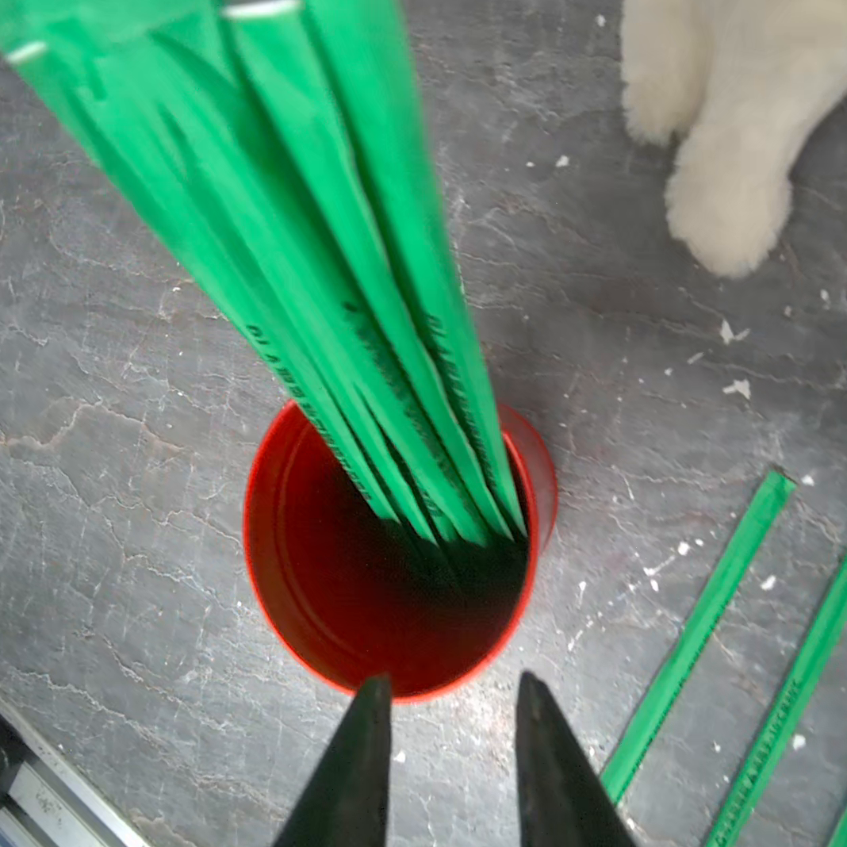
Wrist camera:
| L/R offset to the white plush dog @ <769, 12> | right 0.10m |
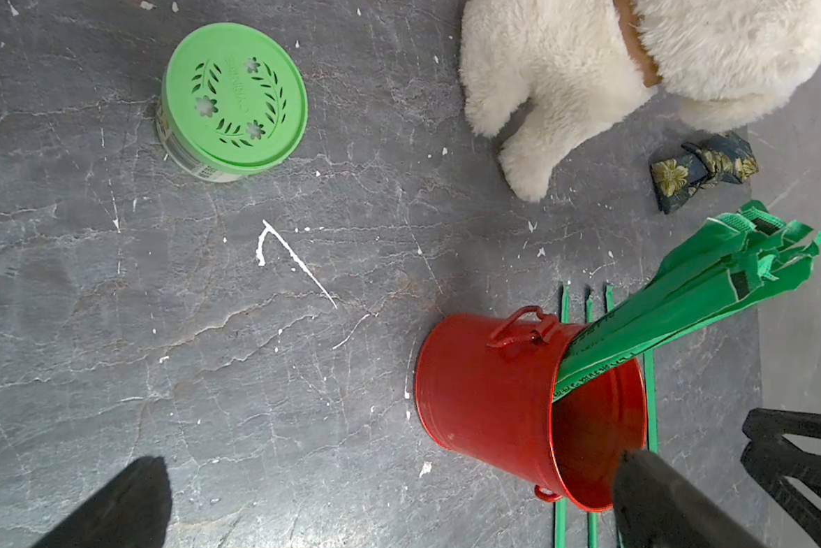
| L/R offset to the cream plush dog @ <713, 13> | right 0.18m |
